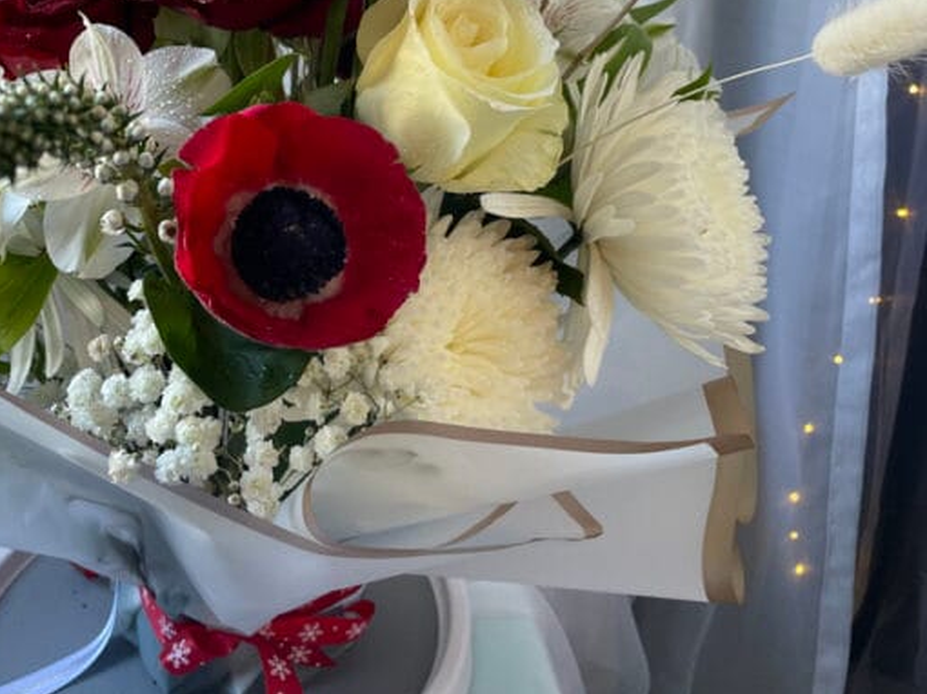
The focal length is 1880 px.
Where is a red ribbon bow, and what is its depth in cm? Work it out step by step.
Location: (271, 653)
Opposite edges: (160, 651), (333, 660)
Size in pixels = sqrt((333 - 160)**2 + (660 - 651)**2) = 173 px
Actual size ~ 6.9 cm
Distance from the camera = focal length * actual size / size in pixels = 1880 * 6.9 / 173 = 75.0 cm
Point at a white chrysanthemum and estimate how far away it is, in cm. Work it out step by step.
Location: (666, 215)
Opposite edges: (600, 62), (713, 360)
Size in pixels = sqrt((713 - 600)**2 + (360 - 62)**2) = 319 px
Actual size ~ 10.7 cm
Distance from the camera = focal length * actual size / size in pixels = 1880 * 10.7 / 319 = 63.1 cm
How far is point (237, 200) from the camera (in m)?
0.575
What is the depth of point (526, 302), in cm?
63.0
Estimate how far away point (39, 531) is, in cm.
65.8
